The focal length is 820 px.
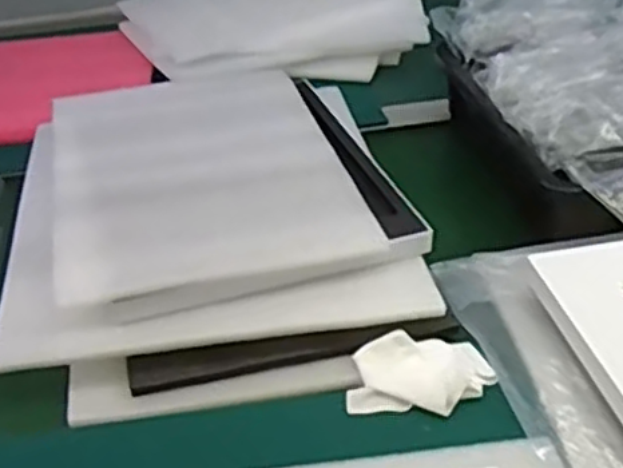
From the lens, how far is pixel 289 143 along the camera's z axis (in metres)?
0.747

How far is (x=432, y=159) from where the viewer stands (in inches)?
35.13

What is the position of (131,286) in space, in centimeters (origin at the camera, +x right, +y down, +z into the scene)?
(-13.1, 3.8, 58.8)

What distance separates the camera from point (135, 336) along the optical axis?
59.1 cm

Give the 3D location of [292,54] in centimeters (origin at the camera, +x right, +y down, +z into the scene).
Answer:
(-2.6, -21.8, 99.4)

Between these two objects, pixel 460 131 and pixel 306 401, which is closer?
pixel 306 401

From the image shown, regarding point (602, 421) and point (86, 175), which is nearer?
point (602, 421)

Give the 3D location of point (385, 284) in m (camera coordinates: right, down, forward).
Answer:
(0.052, 0.036, 0.617)

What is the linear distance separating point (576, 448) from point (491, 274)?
6.62 inches

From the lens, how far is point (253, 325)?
0.603 m

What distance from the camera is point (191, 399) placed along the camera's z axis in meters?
0.595

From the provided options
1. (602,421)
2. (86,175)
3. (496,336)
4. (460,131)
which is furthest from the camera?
(460,131)

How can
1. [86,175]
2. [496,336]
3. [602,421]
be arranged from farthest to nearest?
[86,175] → [496,336] → [602,421]

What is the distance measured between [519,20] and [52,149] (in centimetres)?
46.3

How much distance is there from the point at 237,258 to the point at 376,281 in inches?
4.09

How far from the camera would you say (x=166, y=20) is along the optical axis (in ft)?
3.435

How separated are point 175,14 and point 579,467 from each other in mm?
768

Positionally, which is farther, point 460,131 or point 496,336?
point 460,131

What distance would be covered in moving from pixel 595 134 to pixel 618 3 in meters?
0.230

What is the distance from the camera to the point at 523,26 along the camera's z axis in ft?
2.663

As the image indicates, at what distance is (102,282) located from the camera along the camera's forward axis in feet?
1.909

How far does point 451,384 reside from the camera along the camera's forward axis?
57.6cm

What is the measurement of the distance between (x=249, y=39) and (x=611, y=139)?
468 mm
